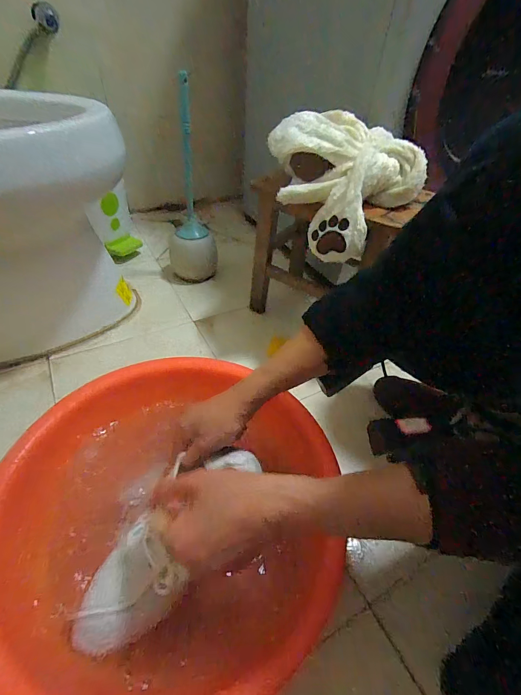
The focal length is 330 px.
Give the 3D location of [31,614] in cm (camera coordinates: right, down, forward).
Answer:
(-22.1, 25.7, 31.6)

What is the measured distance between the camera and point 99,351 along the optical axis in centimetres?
67.5

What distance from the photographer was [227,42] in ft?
2.39

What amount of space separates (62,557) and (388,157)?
700mm

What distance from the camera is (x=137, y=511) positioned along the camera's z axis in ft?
1.30

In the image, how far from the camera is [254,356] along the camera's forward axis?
722 millimetres

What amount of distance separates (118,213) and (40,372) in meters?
0.51

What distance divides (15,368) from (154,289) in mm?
349

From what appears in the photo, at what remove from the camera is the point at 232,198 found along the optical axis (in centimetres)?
124.6

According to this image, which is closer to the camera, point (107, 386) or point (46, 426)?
point (46, 426)

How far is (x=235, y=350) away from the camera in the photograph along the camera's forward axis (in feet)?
2.33

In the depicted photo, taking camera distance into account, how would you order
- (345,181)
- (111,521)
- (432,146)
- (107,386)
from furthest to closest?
(432,146) > (345,181) > (107,386) > (111,521)

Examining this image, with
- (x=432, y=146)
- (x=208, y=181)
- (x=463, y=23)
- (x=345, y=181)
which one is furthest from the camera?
(x=208, y=181)

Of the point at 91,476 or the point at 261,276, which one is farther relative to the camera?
the point at 261,276

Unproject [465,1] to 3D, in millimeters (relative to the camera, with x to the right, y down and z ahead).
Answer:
(336, -568, 538)

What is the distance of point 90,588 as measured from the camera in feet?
1.15

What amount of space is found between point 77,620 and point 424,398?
1.698 feet

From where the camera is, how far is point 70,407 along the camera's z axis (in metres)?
0.43

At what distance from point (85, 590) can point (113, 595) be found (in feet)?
0.12

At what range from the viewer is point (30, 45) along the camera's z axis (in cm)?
88.1

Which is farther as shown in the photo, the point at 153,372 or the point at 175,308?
the point at 175,308

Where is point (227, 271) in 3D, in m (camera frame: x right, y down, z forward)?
(-0.090, -0.208, 0.899)

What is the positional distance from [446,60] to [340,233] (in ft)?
1.36
